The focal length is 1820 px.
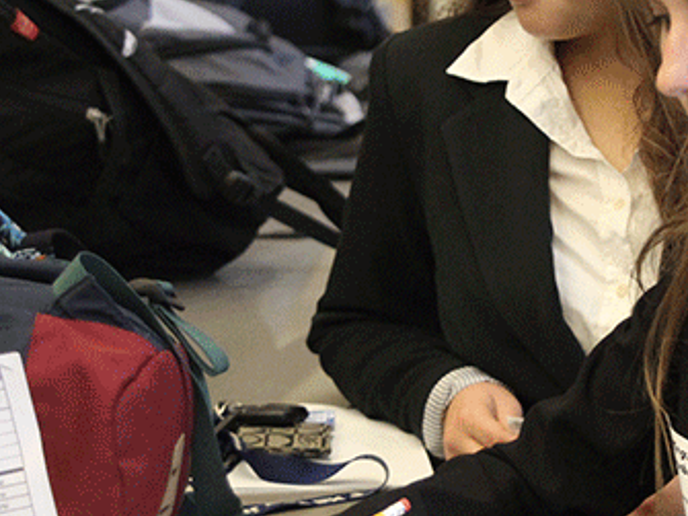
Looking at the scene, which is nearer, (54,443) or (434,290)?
(54,443)

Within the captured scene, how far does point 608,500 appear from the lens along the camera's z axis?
134 cm

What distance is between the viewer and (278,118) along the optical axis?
8.95 feet

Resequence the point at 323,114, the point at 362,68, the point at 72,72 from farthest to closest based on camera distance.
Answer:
the point at 362,68, the point at 323,114, the point at 72,72

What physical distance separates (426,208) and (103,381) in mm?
605

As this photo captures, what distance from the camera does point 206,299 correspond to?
217 centimetres

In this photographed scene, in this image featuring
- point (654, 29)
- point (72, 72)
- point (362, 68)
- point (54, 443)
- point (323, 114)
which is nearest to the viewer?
point (54, 443)

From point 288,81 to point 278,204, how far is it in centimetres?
62

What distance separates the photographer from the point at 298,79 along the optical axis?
9.16 feet

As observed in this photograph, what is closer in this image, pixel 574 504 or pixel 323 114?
pixel 574 504

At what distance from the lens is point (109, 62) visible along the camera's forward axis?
6.91ft

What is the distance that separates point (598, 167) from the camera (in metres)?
1.64

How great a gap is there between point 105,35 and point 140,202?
195 millimetres

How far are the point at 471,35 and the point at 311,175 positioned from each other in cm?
50

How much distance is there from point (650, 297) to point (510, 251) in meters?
0.30

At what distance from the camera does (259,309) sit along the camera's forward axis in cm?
212

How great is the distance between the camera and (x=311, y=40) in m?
3.60

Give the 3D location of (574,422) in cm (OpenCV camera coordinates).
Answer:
(17, 12, 134)

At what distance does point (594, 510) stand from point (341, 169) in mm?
1330

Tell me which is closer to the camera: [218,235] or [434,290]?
[434,290]

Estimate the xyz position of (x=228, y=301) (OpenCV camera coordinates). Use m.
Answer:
(-0.14, 0.05, 2.16)

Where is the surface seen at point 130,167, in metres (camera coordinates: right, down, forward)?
(-0.24, -0.10, 2.11)

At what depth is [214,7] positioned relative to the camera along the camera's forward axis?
3069 millimetres
